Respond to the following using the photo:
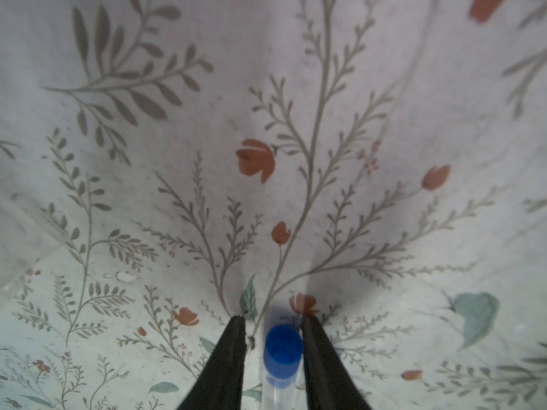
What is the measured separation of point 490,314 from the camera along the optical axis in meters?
0.079

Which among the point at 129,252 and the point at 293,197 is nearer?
the point at 293,197

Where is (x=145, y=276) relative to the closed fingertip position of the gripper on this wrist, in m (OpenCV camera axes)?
(-0.054, -0.019, 0.004)

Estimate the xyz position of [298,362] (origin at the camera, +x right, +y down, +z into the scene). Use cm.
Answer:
(1.0, 6.0, 9.4)

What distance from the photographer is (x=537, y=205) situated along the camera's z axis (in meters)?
0.060

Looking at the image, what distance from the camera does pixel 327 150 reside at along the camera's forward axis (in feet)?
0.207

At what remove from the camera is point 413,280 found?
0.078m

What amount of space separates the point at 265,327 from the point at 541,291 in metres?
0.095

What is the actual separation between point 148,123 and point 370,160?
0.065 m

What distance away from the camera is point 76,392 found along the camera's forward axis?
0.565ft

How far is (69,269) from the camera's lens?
107 mm

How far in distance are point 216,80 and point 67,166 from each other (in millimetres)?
64

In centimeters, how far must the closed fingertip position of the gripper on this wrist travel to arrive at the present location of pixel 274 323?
0.4

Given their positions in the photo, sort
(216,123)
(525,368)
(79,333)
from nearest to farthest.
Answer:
(216,123), (525,368), (79,333)

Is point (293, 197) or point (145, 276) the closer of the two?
point (293, 197)

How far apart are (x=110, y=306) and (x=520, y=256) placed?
16.3 centimetres

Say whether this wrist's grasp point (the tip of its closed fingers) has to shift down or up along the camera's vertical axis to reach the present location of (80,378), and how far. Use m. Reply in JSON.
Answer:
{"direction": "down", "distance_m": 0.063}

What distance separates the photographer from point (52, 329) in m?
0.135

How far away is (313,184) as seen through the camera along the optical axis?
6.8cm

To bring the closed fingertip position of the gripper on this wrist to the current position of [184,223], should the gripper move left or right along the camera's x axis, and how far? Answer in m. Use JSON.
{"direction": "left", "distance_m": 0.031}

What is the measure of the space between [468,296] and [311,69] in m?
0.084

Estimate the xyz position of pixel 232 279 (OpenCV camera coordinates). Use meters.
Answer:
(-0.016, 0.027, 0.092)

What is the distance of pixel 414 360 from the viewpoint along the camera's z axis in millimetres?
95

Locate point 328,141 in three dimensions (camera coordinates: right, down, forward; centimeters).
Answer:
(1.5, -1.6, 6.2)

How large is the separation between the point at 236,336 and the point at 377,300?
2.04 inches

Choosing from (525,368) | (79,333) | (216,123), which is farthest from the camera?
(79,333)

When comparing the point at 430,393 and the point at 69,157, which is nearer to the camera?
the point at 69,157
